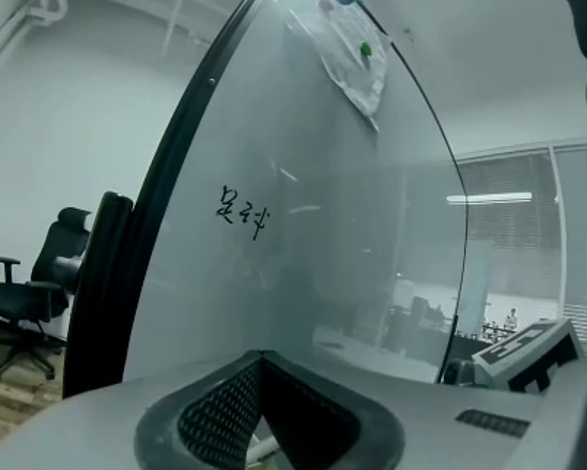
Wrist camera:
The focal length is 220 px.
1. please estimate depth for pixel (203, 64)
about 145 millimetres
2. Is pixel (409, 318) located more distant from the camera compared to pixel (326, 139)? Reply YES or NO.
YES
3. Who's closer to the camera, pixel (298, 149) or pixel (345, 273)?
pixel (298, 149)
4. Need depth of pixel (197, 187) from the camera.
about 146 millimetres
